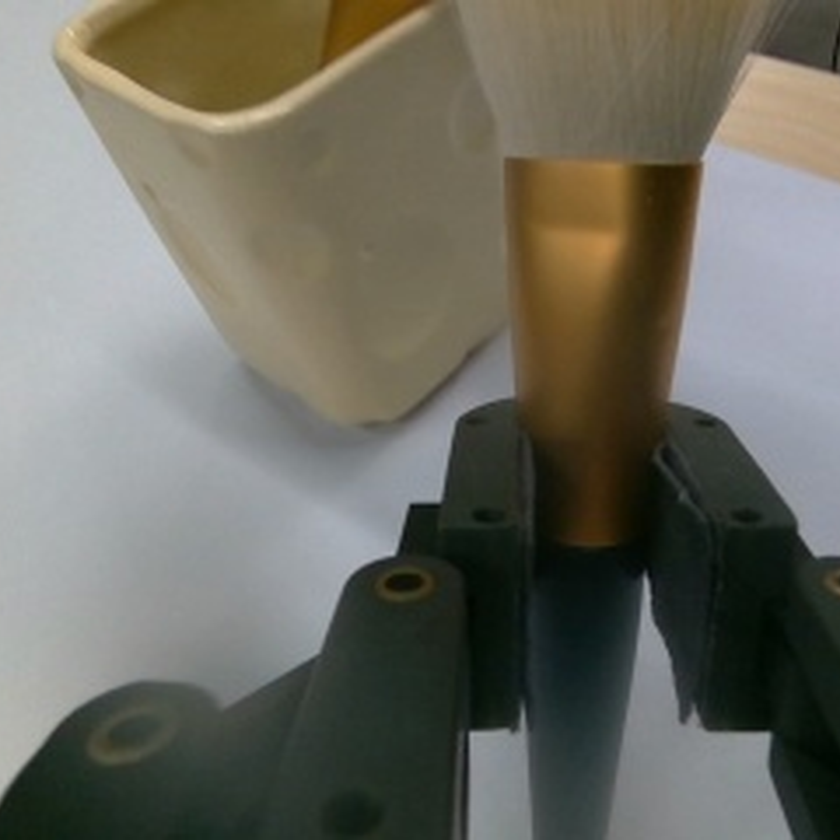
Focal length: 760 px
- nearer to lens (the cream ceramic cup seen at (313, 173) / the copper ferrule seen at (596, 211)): copper ferrule
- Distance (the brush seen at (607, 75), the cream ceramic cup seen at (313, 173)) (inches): 4
